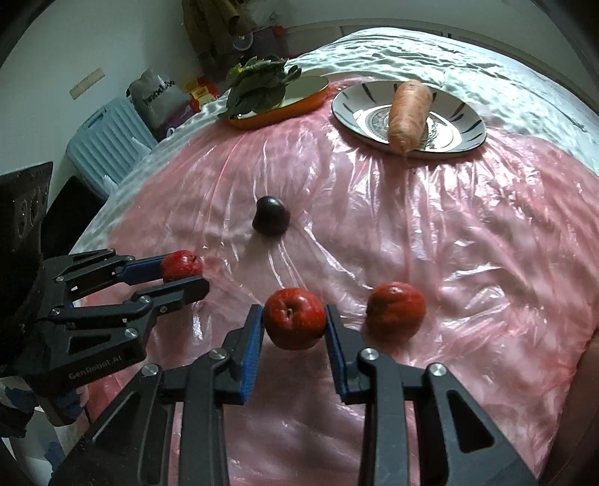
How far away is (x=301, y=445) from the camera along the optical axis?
0.090m

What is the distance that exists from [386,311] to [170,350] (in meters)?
0.150

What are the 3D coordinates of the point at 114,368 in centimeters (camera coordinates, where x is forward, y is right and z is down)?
(7.3, -8.4, 5.6)

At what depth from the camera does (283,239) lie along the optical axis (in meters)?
0.165

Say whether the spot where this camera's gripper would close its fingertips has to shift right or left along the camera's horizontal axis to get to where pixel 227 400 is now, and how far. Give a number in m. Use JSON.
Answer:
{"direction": "left", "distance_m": 0.023}

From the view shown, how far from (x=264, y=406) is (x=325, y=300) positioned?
0.073 metres

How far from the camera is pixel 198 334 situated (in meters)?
0.148

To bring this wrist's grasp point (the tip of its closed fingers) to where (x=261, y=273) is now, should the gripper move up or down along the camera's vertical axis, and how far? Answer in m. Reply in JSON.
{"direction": "up", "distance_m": 0.021}

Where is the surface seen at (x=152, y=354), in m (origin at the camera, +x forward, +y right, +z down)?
(0.144, -0.111, 0.083)

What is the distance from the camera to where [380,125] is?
0.719ft

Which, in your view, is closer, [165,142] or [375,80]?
[375,80]

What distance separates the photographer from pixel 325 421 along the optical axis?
0.095 meters

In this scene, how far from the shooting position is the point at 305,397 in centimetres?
10.6

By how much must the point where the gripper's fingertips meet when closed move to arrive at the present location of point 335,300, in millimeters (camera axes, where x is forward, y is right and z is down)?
(3, 24, -7)

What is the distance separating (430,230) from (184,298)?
167 millimetres

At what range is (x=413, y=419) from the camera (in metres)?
0.079

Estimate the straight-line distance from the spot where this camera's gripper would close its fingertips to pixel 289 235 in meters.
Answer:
0.059

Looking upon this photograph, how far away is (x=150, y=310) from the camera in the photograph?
0.357 feet

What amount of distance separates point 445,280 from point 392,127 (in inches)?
4.91

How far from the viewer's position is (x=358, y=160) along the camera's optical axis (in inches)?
7.23

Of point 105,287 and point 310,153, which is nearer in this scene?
point 105,287

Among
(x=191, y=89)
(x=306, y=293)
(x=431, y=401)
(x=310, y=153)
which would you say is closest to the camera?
(x=431, y=401)

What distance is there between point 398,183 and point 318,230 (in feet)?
0.245

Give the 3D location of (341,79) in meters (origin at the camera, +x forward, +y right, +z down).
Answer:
(0.291, 0.078, -0.277)

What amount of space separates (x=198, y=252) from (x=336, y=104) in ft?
0.762

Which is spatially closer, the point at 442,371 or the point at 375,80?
the point at 442,371

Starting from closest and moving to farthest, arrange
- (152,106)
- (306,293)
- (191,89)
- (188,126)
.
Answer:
(306,293)
(188,126)
(152,106)
(191,89)
